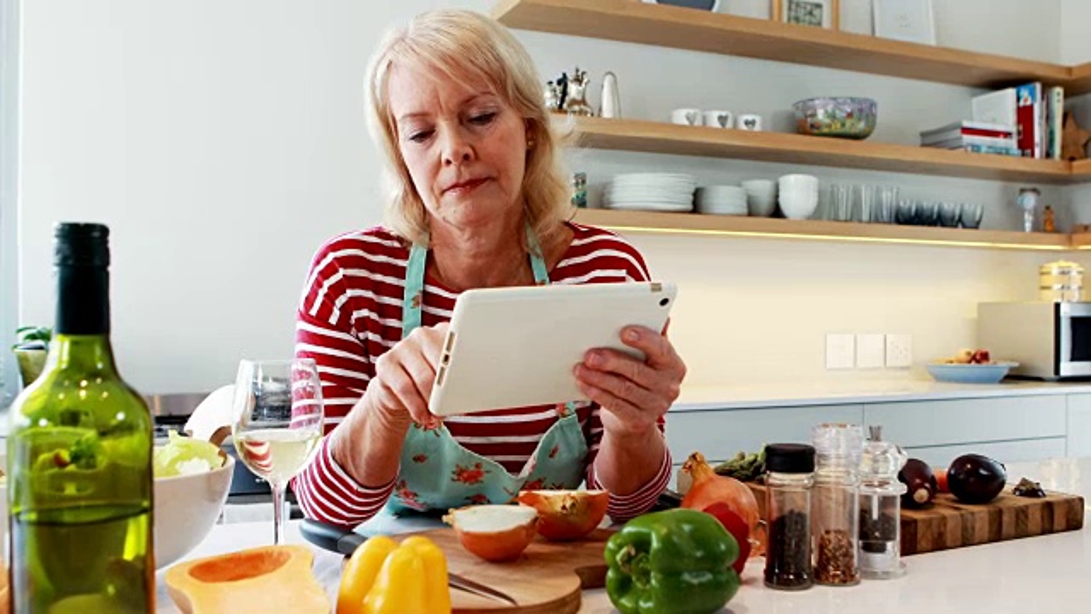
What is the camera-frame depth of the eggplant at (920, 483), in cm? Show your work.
Opposite edges: (917, 458), (917, 508)
Physical span across the view ≈ 6.4 cm
Span in pixels = 508 - 458 = 50 px
Focal length ≈ 980 px
Distance from the camera = focal length × physical span / span in pixels = 980 × 6.4 / 50 = 125.4 cm
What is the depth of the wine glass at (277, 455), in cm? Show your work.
Opposite edges: (277, 360), (277, 544)
Physical span across the view ≈ 18.8 cm
Span in pixels = 544 - 360 = 184 px
Distance from the camera = focal length × physical span / span in pixels = 980 × 18.8 / 184 = 100.1 cm
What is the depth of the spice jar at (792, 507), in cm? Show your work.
Opposite edges: (790, 443), (788, 589)
Physical span across the view ≈ 15.2 cm
Span in pixels = √((790 - 788)² + (589 - 443)²) = 146 px
Distance from the camera = focal length × physical span / span in pixels = 980 × 15.2 / 146 = 102.0 cm
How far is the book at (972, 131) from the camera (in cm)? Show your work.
Opposite edges: (919, 133), (1012, 129)
Physical span across the view ≈ 36.8 cm
Span in pixels = √((1012 - 919)² + (133 - 129)²) = 93 px
Distance from the camera = focal length × physical span / span in pixels = 980 × 36.8 / 93 = 387.8 cm
